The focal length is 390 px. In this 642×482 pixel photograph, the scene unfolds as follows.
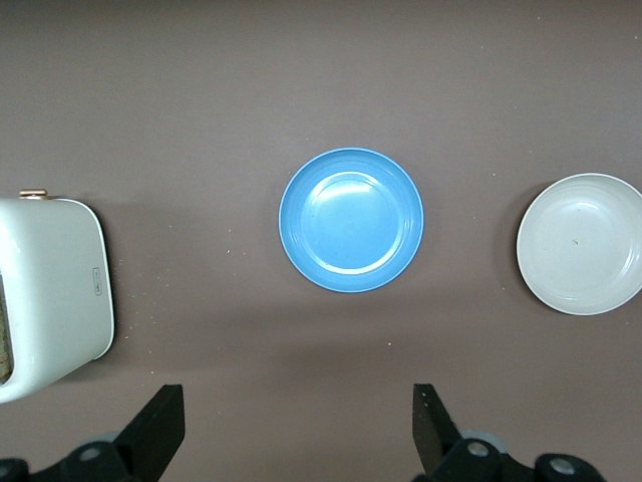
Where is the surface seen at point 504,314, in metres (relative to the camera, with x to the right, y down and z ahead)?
(0.262, 0.101, 0.564)

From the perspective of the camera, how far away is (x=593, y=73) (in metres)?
0.541

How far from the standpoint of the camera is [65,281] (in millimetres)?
458

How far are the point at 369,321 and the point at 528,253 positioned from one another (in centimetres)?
24.4

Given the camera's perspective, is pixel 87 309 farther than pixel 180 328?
No

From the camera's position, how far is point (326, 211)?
0.546m

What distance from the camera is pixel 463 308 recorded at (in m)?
0.564

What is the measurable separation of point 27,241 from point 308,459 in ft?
1.542

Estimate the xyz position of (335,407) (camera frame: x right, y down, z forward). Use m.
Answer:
(0.017, 0.240, 0.575)

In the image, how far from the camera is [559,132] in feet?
1.792

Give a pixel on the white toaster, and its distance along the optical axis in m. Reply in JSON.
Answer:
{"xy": [49, 295], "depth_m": 0.431}

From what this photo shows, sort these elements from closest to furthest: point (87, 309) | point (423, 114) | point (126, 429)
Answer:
point (126, 429) → point (87, 309) → point (423, 114)

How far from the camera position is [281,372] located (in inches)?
22.51

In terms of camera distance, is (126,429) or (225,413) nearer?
(126,429)

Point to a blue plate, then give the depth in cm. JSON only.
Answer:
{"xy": [351, 220], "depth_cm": 54.7}

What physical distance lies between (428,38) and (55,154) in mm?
553

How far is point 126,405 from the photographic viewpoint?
577 millimetres

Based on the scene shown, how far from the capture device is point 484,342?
22.34 inches

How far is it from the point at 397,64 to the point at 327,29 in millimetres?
109
